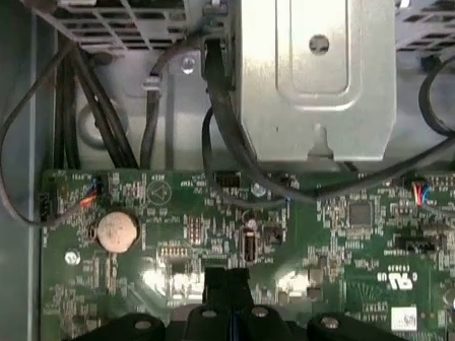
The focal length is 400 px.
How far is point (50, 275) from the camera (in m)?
0.203
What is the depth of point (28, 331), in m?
0.195
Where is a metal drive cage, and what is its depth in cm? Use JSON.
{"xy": [318, 64], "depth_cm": 12.4}
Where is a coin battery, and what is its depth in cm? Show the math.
Pixel: (116, 231)
Endpoints: (103, 246), (131, 213)
Size in the image = √((131 - 103)² + (246 - 213)²) = 43 px
Real size ≈ 2.2 cm
Depth = focal length × real size / size in the image = 400 × 2.2 / 43 = 20.5 cm
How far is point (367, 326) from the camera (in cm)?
10.5
